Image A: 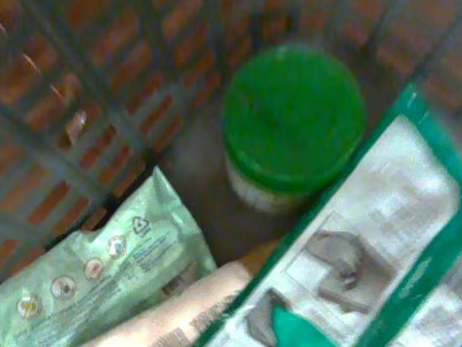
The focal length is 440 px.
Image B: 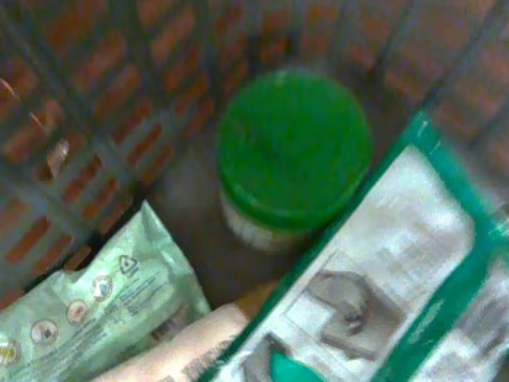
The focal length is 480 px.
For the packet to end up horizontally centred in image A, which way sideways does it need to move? right
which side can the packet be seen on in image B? left
